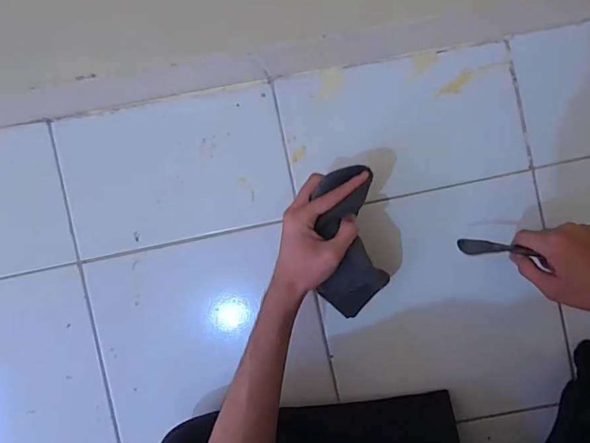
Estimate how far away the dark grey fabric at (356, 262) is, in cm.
48.4
